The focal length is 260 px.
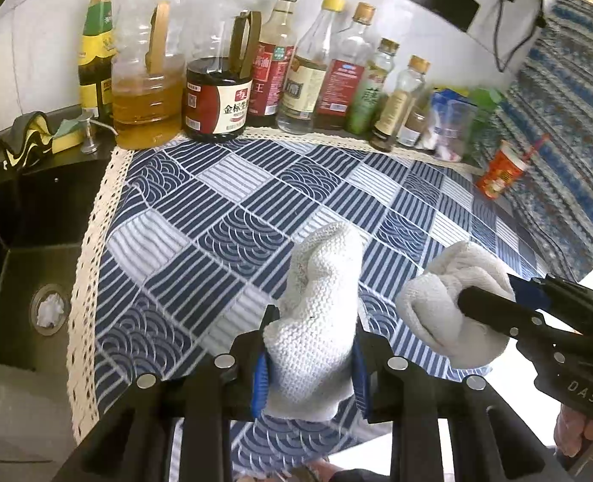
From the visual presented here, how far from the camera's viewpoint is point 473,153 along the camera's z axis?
1.977ft

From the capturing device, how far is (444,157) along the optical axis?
1.722ft

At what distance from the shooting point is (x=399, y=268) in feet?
0.991

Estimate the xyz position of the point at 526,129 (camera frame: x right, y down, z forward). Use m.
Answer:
(0.584, -0.297, 0.438)

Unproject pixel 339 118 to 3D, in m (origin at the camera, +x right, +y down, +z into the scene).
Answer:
(0.077, -0.230, 0.452)

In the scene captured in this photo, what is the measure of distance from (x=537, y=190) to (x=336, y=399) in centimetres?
68.6

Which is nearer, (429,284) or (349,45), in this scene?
(429,284)

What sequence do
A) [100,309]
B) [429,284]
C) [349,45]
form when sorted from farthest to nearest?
[349,45]
[100,309]
[429,284]

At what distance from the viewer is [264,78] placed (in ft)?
1.141

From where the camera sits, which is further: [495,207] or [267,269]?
[495,207]

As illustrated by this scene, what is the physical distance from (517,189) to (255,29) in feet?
2.220

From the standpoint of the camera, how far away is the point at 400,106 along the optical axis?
0.394m

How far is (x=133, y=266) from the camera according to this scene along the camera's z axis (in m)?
0.223

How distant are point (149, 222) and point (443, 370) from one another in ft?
1.182

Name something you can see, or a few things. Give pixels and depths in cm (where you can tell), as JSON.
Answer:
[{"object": "tablecloth", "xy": [234, 202], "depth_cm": 30.6}, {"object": "drain", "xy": [50, 310]}, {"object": "bottles", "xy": [303, 60], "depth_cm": 32.4}]

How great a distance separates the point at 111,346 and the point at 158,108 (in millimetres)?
307

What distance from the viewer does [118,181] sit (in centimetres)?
27.9

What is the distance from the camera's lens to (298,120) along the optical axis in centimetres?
40.3
